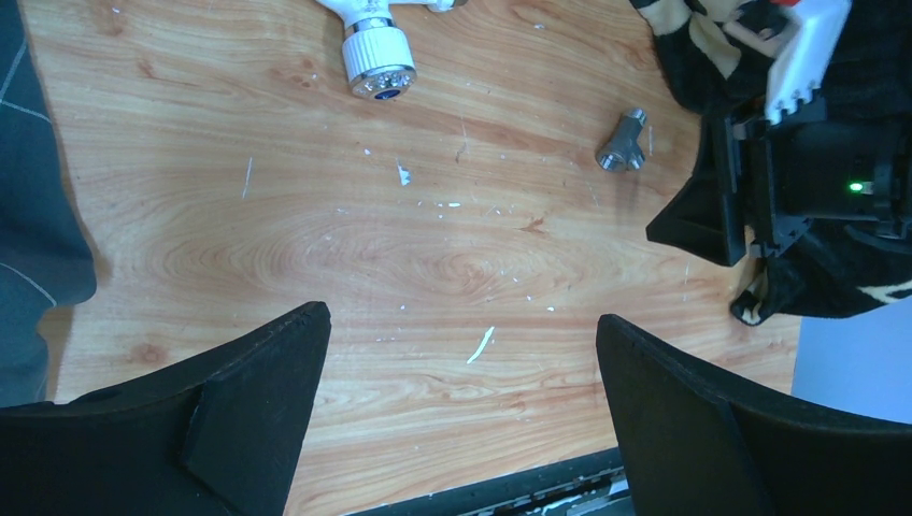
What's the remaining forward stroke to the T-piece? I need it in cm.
24.0 cm

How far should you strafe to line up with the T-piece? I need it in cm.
12.6 cm to the right

